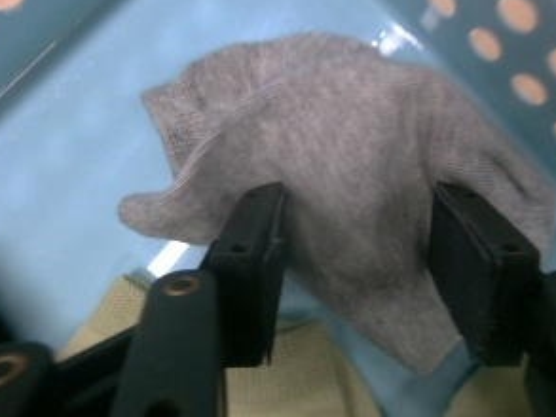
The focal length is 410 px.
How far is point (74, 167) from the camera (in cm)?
11.9
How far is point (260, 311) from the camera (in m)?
0.070
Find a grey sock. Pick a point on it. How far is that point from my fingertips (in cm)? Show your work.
Where the fingertips would meet: pixel (354, 217), depth ≈ 11.4 cm
Grey sock: pixel (295, 110), depth ≈ 9.4 cm
Forward = object depth - fingertip depth = 9.4 - 11.4 = -2.0 cm
Right of the fingertips ≈ -1.5 cm
Down from the fingertips ≈ -2.5 cm
Straight-line distance = sqrt(forward^2 + right^2 + down^2) = sqrt((-2.0)^2 + (-1.5)^2 + (-2.5)^2) = 3.5 cm
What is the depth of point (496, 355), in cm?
7.2
